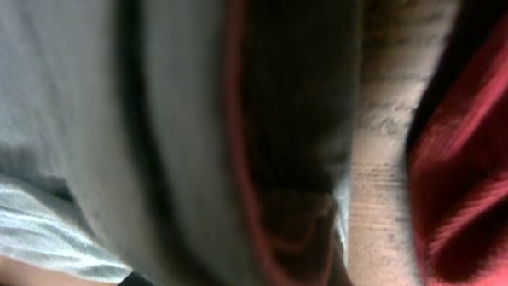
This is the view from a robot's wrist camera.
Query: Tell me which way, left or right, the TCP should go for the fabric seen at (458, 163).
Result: Compared with the jaws, the fabric seen at (458, 163) is off to the right.
